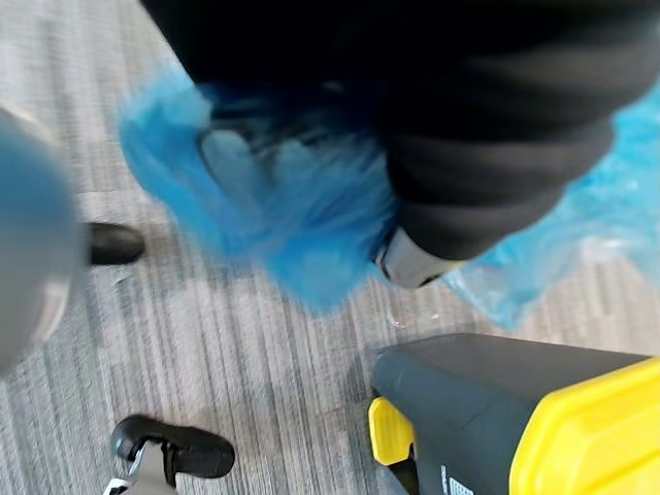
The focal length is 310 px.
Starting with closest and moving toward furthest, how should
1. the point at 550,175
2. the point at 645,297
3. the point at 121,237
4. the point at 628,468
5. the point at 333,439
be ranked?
the point at 550,175 → the point at 628,468 → the point at 121,237 → the point at 333,439 → the point at 645,297

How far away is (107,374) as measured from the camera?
496 millimetres

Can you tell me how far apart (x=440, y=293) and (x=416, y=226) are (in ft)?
2.058

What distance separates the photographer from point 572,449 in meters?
0.222

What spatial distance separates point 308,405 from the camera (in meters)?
0.592

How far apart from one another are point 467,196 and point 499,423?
26.2 cm

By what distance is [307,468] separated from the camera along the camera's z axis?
1.923 ft

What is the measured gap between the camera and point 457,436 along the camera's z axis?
12.80 inches

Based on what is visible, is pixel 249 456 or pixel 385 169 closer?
pixel 385 169

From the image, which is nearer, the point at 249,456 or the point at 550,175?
the point at 550,175

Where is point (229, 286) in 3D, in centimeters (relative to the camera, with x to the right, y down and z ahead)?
(-19.8, 5.3, 55.9)

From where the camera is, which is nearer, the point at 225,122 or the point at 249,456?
the point at 225,122

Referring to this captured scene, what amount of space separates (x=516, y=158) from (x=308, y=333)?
1.842 ft

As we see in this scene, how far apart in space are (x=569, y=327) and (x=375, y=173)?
100.1 cm

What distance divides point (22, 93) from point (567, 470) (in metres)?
0.804

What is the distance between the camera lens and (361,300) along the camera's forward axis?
63.6cm

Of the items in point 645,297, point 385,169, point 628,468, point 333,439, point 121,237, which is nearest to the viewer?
point 385,169

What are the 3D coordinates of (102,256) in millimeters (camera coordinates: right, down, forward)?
(-357, 0, 469)

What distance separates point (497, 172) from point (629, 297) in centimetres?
128.0

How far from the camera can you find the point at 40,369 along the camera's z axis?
467 millimetres

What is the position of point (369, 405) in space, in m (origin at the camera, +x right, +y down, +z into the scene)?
(0.062, 0.302, 0.629)

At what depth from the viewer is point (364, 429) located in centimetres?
62.3

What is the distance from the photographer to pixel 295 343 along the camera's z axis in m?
0.590
